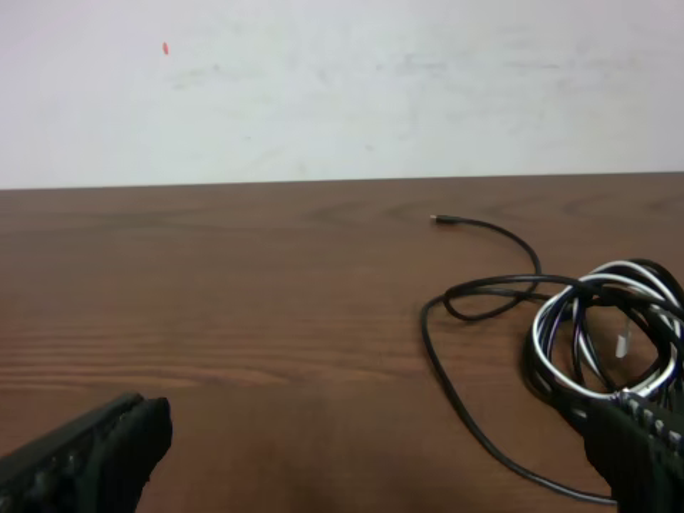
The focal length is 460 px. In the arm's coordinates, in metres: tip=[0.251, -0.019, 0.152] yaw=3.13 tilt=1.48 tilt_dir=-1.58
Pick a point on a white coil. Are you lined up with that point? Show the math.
White coil: pixel (590, 335)
Going straight down, the gripper lands: below the image
Gap right in the image ≈ 0.163 m
Gap up in the image ≈ 0.208 m
Image right, in the arm's axes = (cos(yaw), sin(yaw)) = (cos(3.13), sin(3.13)) = (-1.000, 0.012)
Image up, in the arm's axes = (-sin(yaw), cos(yaw)) = (-0.012, -1.000)
Move = gap right × image right + gap up × image up = 0.163 × (-1.000, 0.012) + 0.208 × (-0.012, -1.000) = (-0.165, -0.206) m
New position = tip + move = (0.251, -0.019) + (-0.165, -0.206) = (0.086, -0.225) m
Distance to move = √((-0.165)² + (-0.206)²) = 0.264 m
Lined up (within 0.02 m)? 0.264 ≥ 0.02, so no
